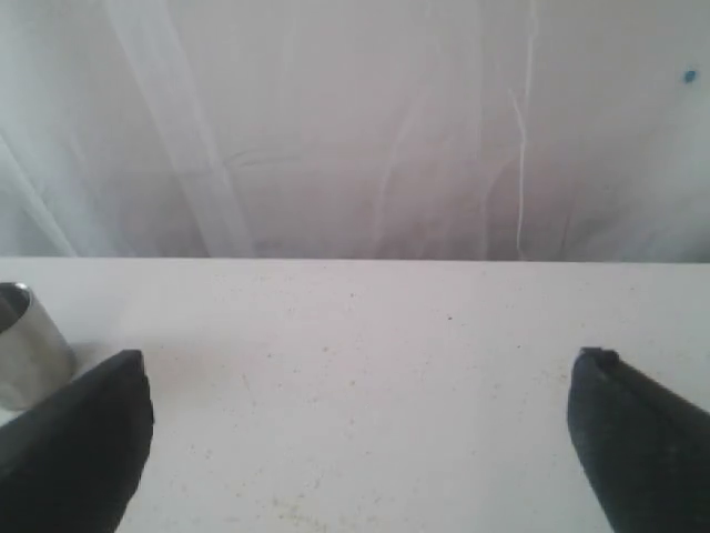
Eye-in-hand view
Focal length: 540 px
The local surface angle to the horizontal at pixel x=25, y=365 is 88°.
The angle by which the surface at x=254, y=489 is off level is 0°.
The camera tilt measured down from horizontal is 40°.
